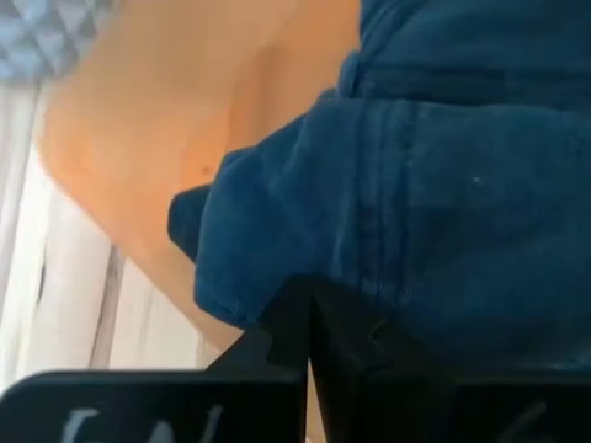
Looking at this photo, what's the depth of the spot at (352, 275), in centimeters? It's roughly 9.8 cm from the lens.
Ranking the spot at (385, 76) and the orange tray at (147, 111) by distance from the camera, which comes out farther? I'd go with the orange tray at (147, 111).
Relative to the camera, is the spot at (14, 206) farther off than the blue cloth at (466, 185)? Yes.
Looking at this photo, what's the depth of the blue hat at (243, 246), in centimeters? Roughly 10.4 cm from the viewpoint.
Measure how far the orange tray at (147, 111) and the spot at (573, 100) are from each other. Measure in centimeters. approx 17.1 cm
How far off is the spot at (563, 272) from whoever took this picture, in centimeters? The spot at (563, 272) sits about 9.2 cm away.
